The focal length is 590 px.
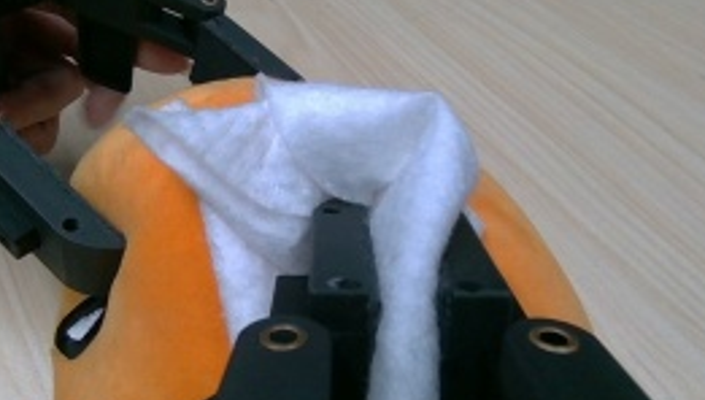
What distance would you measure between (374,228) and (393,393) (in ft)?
0.095

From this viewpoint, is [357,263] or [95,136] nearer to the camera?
[357,263]

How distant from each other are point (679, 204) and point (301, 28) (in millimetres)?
209

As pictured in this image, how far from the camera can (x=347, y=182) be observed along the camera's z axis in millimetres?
110

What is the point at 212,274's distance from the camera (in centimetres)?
9.6

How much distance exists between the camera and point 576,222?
24.4 centimetres

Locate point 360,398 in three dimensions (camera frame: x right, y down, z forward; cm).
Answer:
(0.1, 2.6, 7.6)

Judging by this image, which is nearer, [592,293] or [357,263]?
[357,263]

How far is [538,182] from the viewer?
259 millimetres

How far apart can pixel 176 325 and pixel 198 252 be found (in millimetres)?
14

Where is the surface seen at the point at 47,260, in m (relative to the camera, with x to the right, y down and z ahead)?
(-0.061, 0.012, 0.115)

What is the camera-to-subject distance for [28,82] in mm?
196

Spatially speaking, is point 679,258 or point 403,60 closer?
point 679,258

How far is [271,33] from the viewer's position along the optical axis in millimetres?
326

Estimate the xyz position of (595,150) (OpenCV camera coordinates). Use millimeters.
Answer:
(111, -23, 274)

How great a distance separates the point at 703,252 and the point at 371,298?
0.690 feet

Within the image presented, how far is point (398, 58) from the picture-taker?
1.033ft

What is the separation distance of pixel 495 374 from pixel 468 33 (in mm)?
290

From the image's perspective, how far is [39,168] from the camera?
12.5 centimetres

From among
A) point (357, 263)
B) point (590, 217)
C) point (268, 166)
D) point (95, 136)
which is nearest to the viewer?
point (357, 263)

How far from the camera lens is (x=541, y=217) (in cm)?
24.5

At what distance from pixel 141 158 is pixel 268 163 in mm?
29

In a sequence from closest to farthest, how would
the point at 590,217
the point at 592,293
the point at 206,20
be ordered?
the point at 206,20
the point at 592,293
the point at 590,217
